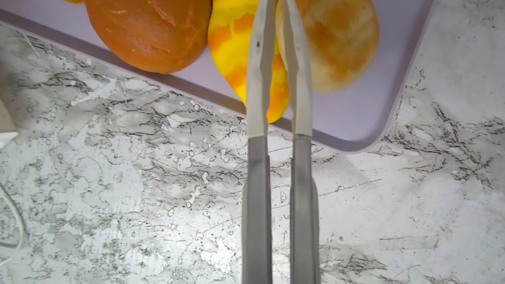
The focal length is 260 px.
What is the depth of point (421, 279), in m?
0.27
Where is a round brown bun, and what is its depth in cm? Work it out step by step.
Position in the image: (149, 3)
Endpoints: (86, 6), (211, 6)
Size in the image = 211 - 86 = 125 px
Actual size ≈ 8.7 cm
Distance from the camera = focal length · actual size / size in the image = 260 · 8.7 / 125 = 18.1 cm
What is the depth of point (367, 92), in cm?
23.4
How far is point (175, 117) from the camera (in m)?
0.24
